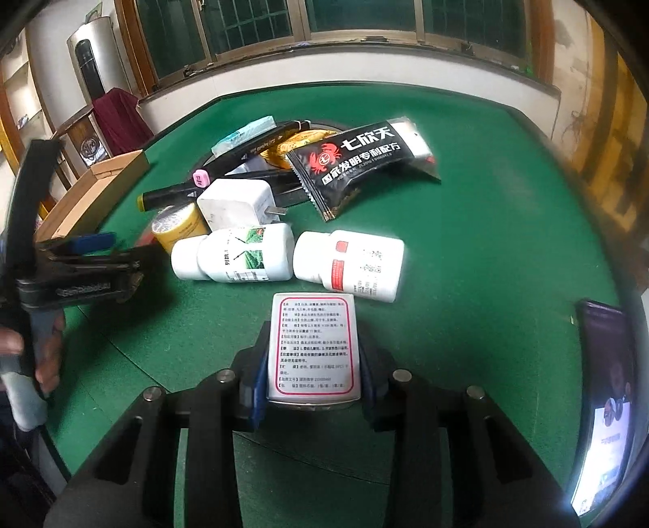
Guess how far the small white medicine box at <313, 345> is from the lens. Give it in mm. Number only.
94
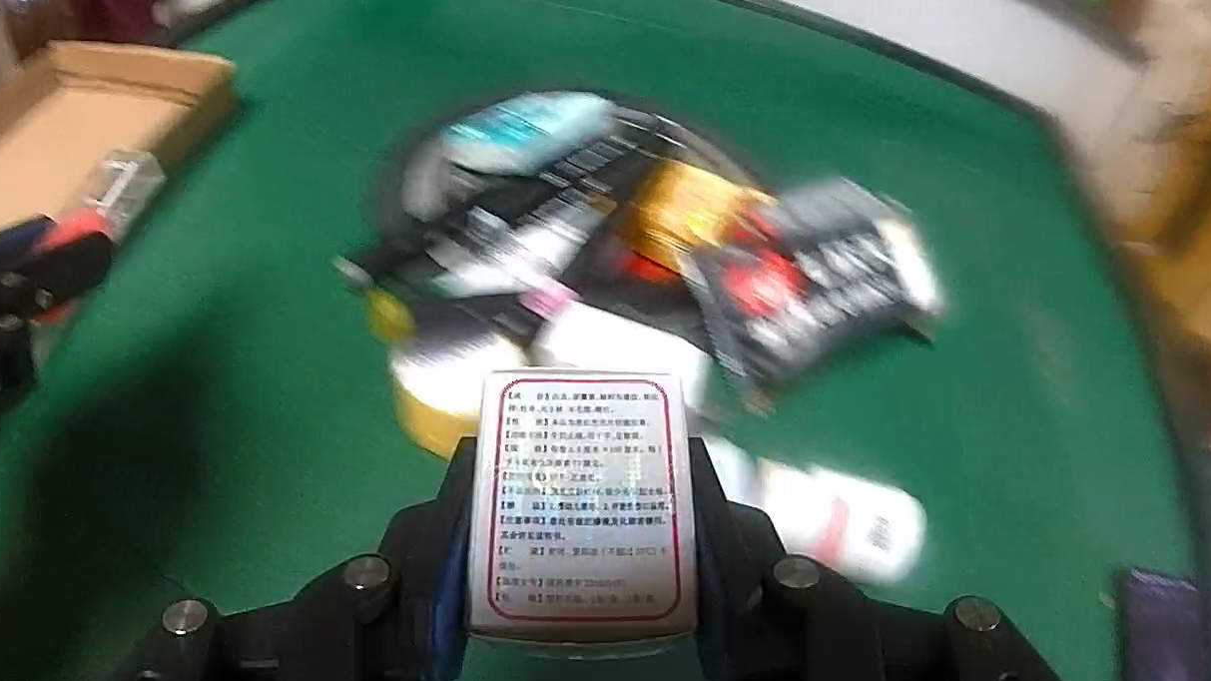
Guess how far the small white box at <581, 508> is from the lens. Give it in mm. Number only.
93
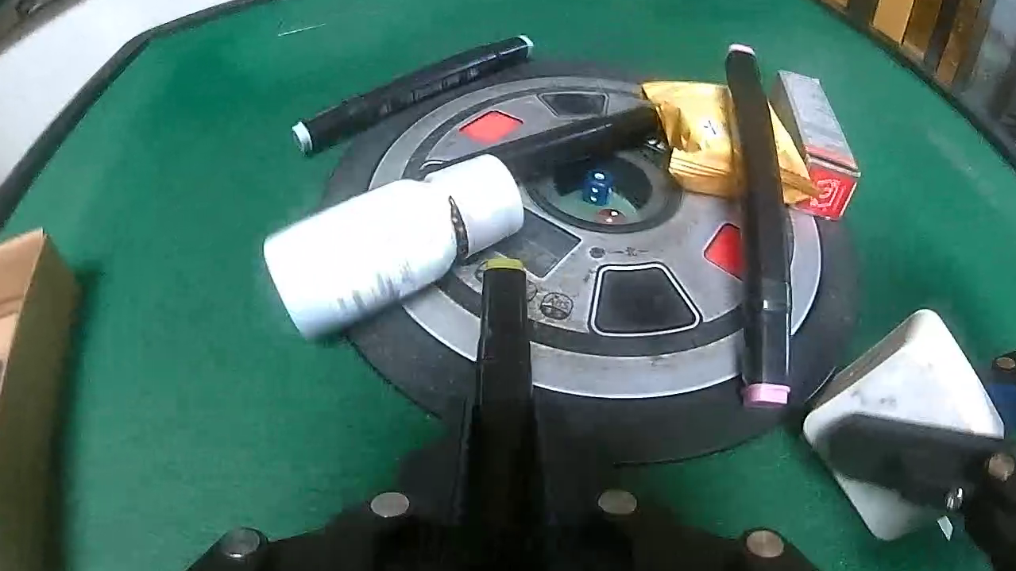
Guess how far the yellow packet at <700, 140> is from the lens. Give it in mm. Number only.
185
